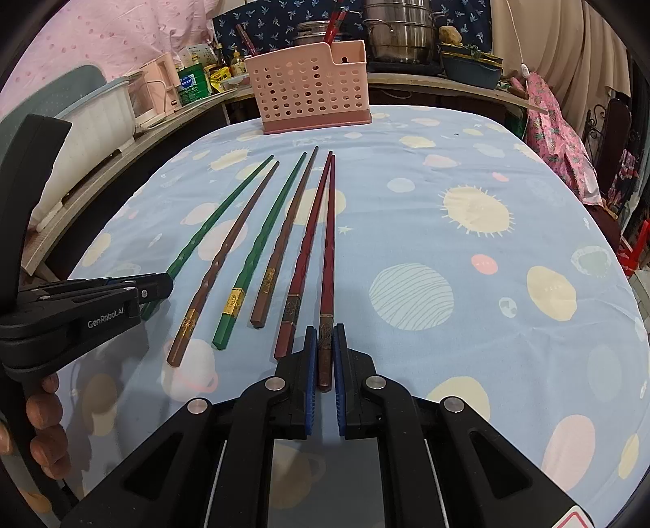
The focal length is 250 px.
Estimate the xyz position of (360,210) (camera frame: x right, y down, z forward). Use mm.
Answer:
(27, -49, 194)

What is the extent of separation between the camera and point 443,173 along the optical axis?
21.9cm

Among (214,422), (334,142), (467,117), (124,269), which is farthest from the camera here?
(467,117)

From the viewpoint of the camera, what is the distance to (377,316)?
134mm

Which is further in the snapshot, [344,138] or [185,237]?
[344,138]

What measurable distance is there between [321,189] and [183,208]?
16.3 centimetres

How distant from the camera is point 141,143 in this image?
1.212 feet

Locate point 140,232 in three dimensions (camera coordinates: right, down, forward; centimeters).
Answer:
(-22.3, -4.9, 23.9)

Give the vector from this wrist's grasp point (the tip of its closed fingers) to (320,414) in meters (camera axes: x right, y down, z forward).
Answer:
(-0.004, 0.030, -0.024)

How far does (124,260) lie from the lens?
0.211 m

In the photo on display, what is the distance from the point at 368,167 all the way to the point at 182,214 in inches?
8.15

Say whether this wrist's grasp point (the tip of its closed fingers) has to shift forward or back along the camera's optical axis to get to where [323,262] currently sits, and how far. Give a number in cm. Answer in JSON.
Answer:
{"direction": "forward", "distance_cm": 3.6}

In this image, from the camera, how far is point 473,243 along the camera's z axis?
0.157 m

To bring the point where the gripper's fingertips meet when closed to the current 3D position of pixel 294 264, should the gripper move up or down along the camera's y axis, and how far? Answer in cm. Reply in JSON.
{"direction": "up", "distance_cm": 4.2}

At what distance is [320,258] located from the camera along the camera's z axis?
16.7 cm

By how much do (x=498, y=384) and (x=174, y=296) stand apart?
0.217 meters

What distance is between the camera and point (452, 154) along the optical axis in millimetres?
245

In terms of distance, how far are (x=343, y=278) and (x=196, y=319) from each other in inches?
3.92

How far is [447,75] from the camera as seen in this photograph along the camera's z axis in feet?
2.083

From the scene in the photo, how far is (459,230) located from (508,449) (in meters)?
0.156

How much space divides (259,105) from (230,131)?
14.6cm

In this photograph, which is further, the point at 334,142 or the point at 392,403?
the point at 334,142

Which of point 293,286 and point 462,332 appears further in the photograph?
point 293,286

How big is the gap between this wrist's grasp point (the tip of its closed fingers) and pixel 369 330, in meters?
0.023

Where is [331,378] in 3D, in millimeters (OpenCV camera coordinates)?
(3, 52, 117)

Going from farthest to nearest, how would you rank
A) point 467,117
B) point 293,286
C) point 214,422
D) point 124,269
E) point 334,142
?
point 467,117 → point 334,142 → point 124,269 → point 293,286 → point 214,422

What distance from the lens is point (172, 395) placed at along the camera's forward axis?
4.56 inches
